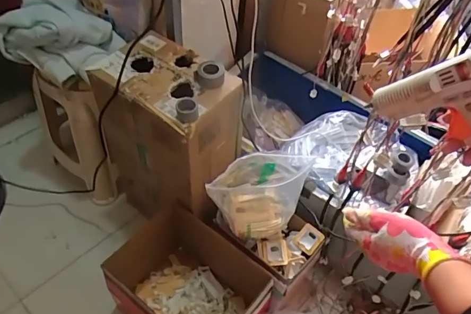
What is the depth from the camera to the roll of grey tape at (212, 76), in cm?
87.3
